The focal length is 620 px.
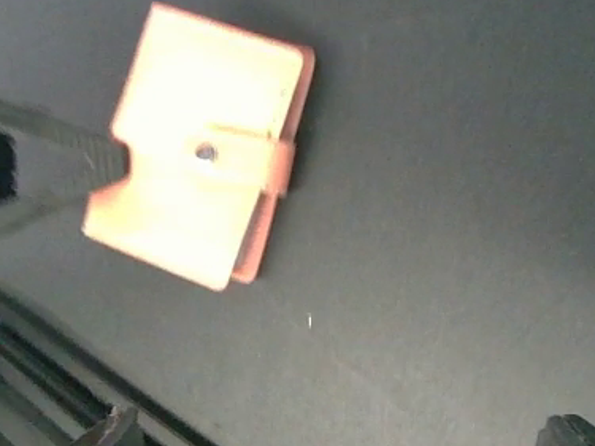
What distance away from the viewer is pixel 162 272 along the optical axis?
31.6cm

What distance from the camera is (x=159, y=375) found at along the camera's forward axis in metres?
0.31

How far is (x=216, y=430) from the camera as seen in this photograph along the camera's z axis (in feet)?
0.94

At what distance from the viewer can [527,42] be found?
0.22 m

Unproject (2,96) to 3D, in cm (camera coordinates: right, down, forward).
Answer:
(-19.5, -8.4, 41.8)

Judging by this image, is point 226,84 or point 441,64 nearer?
point 441,64

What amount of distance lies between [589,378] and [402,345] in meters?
0.07

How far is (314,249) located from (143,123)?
9.3 centimetres

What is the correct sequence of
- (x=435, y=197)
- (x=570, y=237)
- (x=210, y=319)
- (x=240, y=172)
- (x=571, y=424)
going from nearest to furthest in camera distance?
(x=571, y=424) → (x=570, y=237) → (x=435, y=197) → (x=240, y=172) → (x=210, y=319)

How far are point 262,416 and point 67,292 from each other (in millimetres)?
151

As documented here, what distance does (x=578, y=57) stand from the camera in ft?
0.70

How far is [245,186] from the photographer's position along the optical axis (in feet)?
0.86

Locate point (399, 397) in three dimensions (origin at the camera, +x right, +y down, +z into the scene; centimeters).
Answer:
(3.9, 6.7, 23.7)

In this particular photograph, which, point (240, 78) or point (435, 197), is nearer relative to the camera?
point (435, 197)

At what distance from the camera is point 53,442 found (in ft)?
1.14

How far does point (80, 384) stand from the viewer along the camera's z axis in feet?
1.14

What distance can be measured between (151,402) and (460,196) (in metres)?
0.19

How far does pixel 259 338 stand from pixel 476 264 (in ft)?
0.34

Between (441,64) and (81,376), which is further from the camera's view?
(81,376)

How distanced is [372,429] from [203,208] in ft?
0.38

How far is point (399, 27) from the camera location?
0.25 metres

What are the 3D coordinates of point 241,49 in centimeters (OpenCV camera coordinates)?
(-2.3, -7.3, 26.3)

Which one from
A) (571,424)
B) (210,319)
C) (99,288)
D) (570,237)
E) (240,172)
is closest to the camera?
(571,424)
